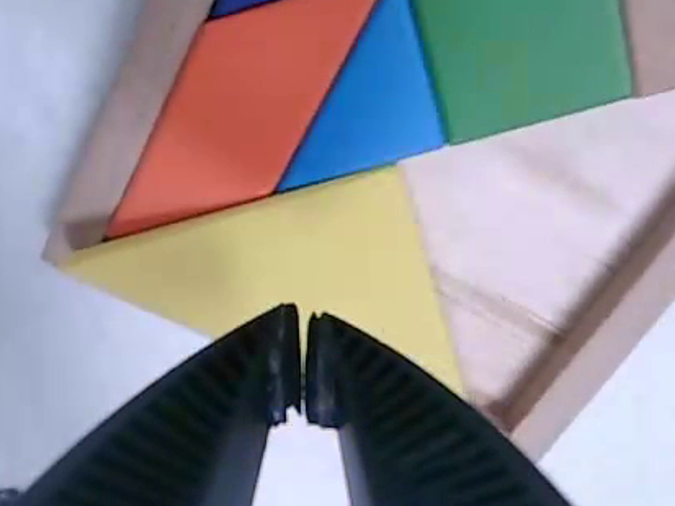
What is the distance between pixel (504, 74) and pixel (433, 133), measured point to point, in cm? -> 1.7 centimetres
Need the farther of pixel (433, 133) and pixel (144, 327) from the camera. -> pixel (144, 327)
Can you tell if pixel (46, 325) is closer to the camera than pixel (144, 95)? Return a boolean. -> false
